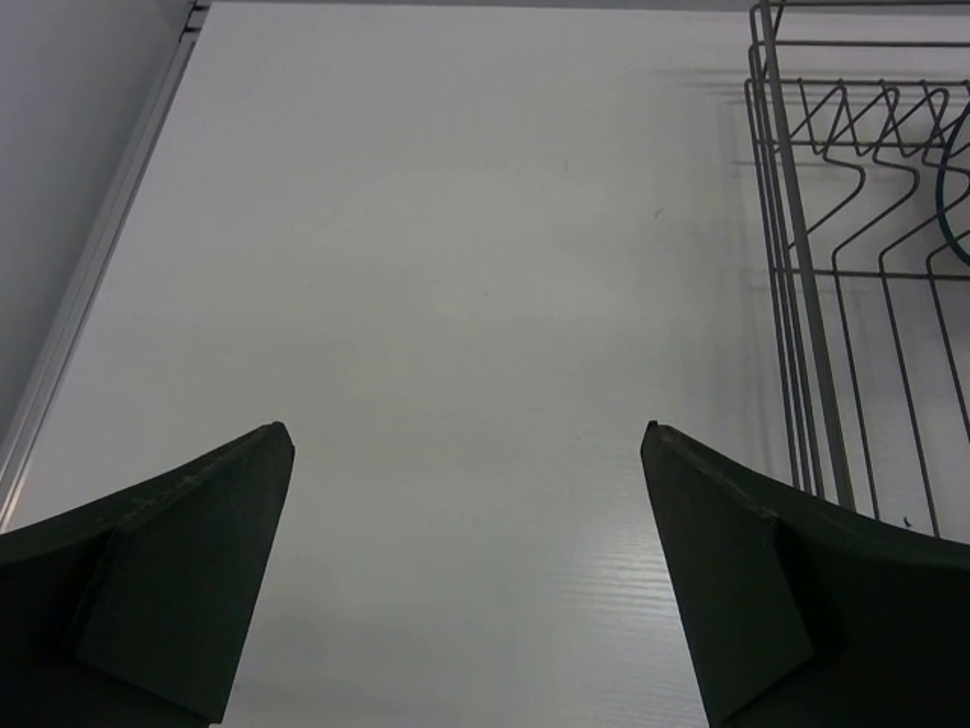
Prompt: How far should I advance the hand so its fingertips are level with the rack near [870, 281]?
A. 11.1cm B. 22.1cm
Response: B

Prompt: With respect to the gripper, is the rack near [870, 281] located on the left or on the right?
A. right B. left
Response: A

